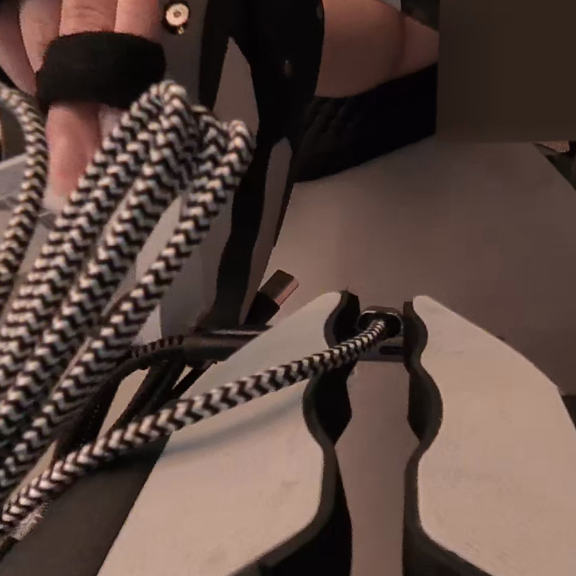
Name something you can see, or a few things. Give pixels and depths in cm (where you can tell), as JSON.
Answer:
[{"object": "black-and-white braided USB-C cable", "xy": [224, 396]}, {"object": "grey table", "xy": [476, 221], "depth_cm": 39.4}]

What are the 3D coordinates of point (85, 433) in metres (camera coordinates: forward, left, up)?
(0.118, 0.039, -0.030)

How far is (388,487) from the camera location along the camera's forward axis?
31.3cm

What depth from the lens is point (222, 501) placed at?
0.077 metres

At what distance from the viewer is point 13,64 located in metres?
0.207

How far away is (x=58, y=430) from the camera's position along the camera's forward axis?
8.9cm

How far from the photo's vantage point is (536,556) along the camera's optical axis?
6.1cm

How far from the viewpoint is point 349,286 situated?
39.5 cm

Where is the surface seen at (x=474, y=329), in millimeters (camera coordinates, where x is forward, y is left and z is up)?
(107, -38, -9)

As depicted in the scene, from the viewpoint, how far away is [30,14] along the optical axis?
0.628 ft

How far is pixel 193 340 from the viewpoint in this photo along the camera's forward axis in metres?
0.138
